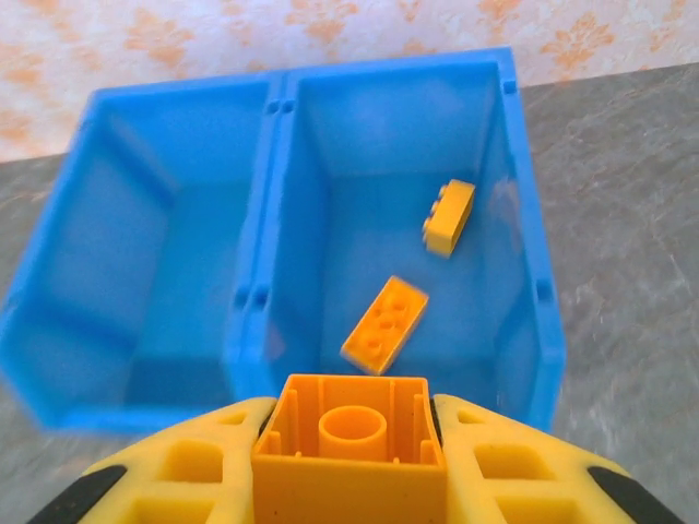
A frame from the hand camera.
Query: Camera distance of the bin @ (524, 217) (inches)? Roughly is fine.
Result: 9 inches
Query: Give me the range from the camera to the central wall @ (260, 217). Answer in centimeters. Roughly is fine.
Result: 25 centimeters
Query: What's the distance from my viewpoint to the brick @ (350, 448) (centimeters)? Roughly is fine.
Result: 7 centimeters
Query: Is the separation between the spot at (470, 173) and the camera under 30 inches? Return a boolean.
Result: True
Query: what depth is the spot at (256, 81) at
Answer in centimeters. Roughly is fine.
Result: 30 centimeters
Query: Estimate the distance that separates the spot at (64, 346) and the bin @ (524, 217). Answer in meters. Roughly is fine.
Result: 0.29 meters
